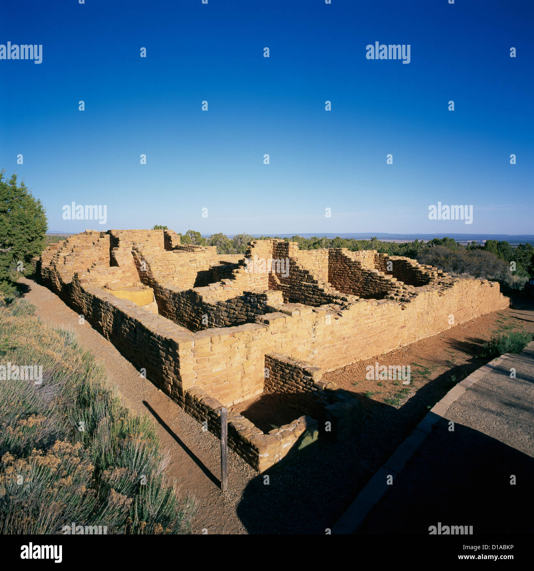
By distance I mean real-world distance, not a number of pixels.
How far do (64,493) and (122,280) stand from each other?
432 inches

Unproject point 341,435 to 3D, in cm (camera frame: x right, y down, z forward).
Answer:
(127, 257, 557)

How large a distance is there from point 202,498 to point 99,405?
209cm

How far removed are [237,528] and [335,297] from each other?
24.6 feet

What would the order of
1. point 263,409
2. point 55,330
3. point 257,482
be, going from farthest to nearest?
1. point 55,330
2. point 263,409
3. point 257,482

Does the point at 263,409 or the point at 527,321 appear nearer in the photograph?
the point at 263,409

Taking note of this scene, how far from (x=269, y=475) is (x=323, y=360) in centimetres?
417

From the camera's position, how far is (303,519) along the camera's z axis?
4.01 m

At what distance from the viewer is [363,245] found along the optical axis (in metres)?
48.8

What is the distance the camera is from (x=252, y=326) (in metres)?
7.16

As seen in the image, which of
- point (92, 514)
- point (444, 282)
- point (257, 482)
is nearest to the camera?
point (92, 514)

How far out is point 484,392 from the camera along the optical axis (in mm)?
7219

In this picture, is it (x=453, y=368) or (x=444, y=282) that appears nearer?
(x=453, y=368)

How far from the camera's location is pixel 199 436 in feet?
18.0

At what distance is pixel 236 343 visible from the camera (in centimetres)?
669

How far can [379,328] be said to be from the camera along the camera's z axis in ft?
32.4

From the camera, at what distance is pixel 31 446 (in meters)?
3.74

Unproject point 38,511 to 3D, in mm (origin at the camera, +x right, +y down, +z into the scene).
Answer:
(-2095, 2067, 2988)

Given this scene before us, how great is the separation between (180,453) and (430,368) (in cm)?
721

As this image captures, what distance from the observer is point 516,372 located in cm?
833

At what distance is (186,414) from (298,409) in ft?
7.36

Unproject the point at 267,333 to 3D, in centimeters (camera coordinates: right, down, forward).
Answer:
(1, 106, 722)

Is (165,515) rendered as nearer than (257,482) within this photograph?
Yes
